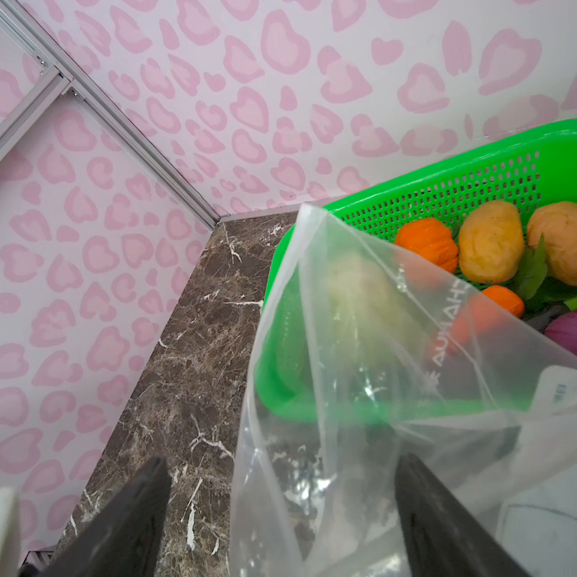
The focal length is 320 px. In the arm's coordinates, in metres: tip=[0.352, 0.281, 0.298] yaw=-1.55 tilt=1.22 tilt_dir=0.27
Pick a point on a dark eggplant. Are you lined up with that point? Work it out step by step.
Dark eggplant: pixel (544, 318)
Going straight down, the gripper lands at: (460, 535)
Error right in the picture ≈ 0.128 m
Error up in the picture ≈ 0.147 m
Picture right, in the arm's axes = (cos(yaw), sin(yaw)) = (cos(-1.55), sin(-1.55)) = (0.021, -1.000)
Picture up, in the arm's axes = (-sin(yaw), cos(yaw)) = (1.000, 0.021)
Move = error right * picture right + error up * picture up = 0.128 * (0.021, -1.000) + 0.147 * (1.000, 0.021) = (0.150, -0.125) m
New position = tip + move = (0.352, 0.281) + (0.150, -0.125) = (0.502, 0.156) m
Length of the move = sqrt(0.150^2 + (-0.125)^2) = 0.195 m
Lined up (within 0.02 m)? 0.195 >= 0.02, so no
